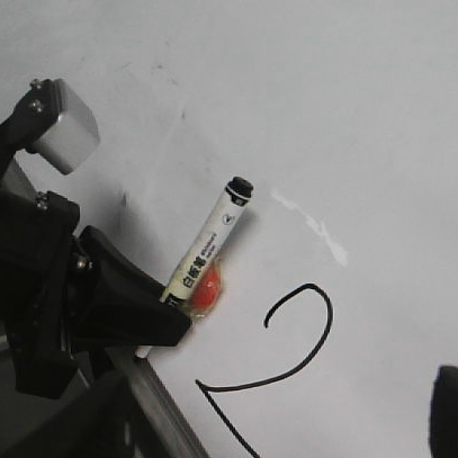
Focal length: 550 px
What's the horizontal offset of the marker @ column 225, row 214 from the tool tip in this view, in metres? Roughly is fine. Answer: The side-to-side move that centers the gripper on the marker @ column 225, row 214 is 0.03 metres to the left.
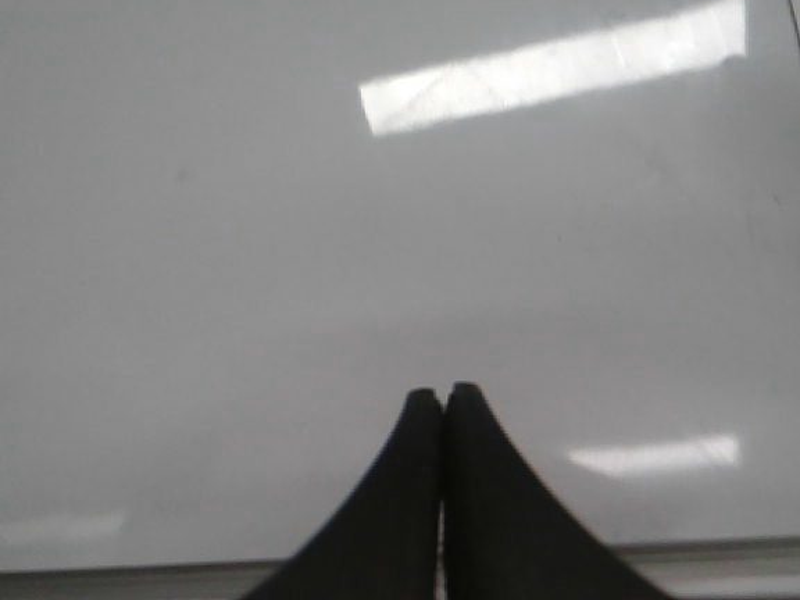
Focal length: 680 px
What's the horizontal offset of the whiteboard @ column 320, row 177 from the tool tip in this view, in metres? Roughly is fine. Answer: The side-to-side move that centers the gripper on the whiteboard @ column 320, row 177 is 0.05 metres to the left.
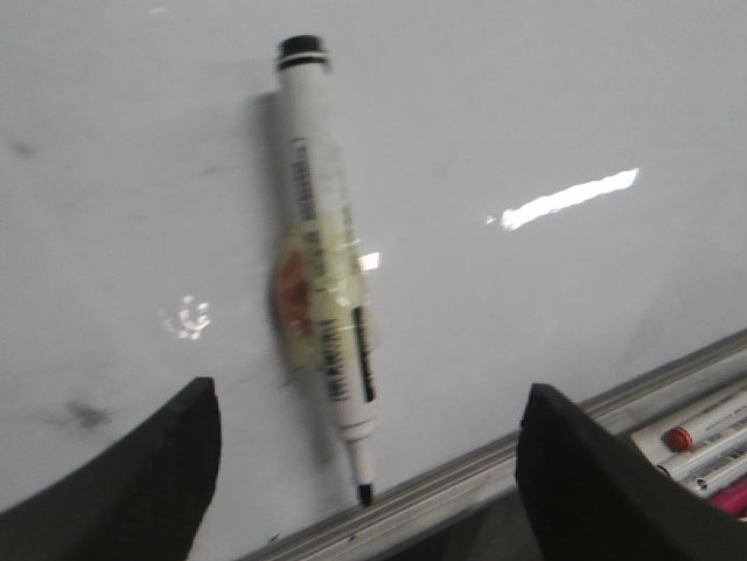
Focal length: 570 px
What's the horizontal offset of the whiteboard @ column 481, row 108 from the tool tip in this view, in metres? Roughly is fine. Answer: The side-to-side move that centers the gripper on the whiteboard @ column 481, row 108 is 0.04 metres to the right.
